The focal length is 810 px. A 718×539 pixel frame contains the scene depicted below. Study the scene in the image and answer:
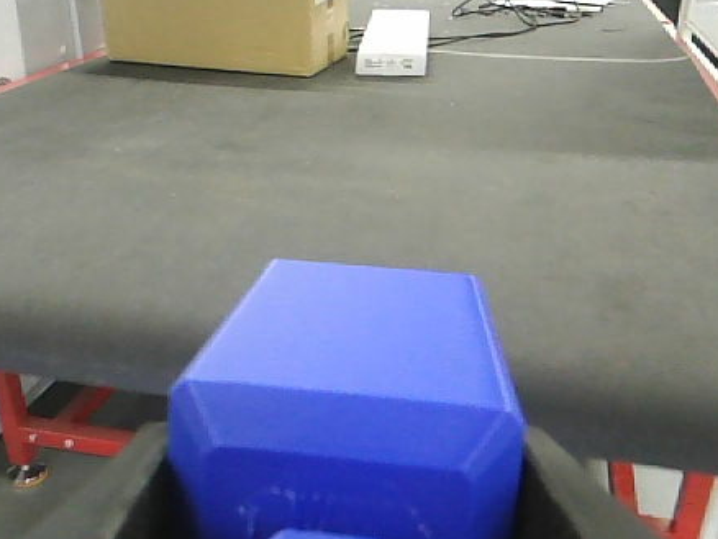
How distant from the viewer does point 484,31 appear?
6.964ft

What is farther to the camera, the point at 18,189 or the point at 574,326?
the point at 18,189

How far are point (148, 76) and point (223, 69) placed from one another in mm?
149

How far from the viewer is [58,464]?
1.73 metres

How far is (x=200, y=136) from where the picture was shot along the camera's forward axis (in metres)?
1.22

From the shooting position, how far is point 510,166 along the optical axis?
3.613ft

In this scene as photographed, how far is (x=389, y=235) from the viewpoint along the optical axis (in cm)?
88.0

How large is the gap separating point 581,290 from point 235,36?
106.5 cm

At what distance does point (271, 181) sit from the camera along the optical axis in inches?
40.74

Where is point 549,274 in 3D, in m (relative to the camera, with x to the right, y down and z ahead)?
(0.185, 0.005, 0.789)

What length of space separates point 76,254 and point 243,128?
0.48 metres

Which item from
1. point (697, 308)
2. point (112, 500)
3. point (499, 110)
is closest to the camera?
point (112, 500)

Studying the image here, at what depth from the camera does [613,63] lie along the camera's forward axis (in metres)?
1.75

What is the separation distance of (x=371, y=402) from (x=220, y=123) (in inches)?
48.41

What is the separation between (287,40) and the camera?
1572mm

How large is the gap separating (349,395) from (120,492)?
29 millimetres

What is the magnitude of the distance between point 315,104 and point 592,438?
2.972 ft

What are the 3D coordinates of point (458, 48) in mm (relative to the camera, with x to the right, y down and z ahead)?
(231, -514, 1899)

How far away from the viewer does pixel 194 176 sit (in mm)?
1045

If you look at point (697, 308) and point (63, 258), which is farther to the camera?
point (63, 258)

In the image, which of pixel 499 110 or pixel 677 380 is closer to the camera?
pixel 677 380

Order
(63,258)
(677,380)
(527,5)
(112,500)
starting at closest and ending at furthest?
(112,500), (677,380), (63,258), (527,5)

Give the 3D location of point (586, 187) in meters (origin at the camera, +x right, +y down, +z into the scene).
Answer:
(0.284, -0.102, 1.021)
